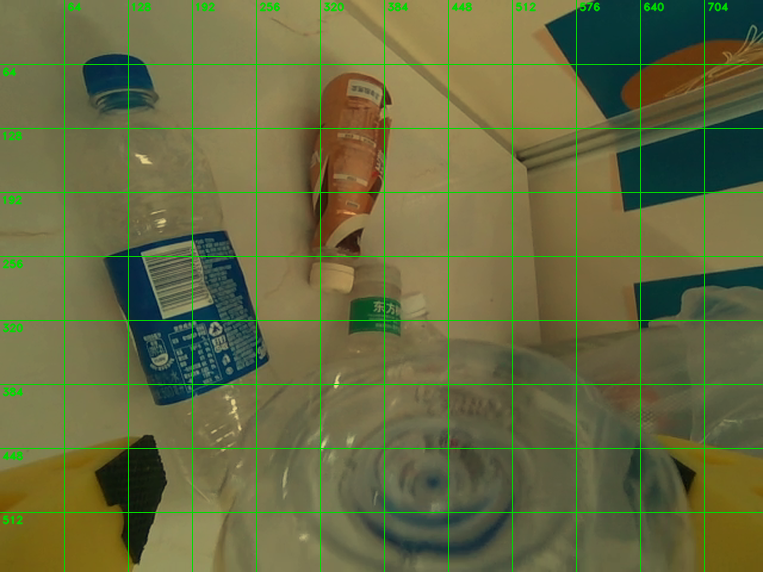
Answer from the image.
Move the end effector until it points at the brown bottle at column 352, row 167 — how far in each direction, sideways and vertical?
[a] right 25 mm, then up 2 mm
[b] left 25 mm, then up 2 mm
b
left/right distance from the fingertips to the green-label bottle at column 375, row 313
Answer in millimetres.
left 8 mm
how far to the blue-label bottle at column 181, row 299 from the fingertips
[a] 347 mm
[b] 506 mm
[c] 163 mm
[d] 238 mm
c
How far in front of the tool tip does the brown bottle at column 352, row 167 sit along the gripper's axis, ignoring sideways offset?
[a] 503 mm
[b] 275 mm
b
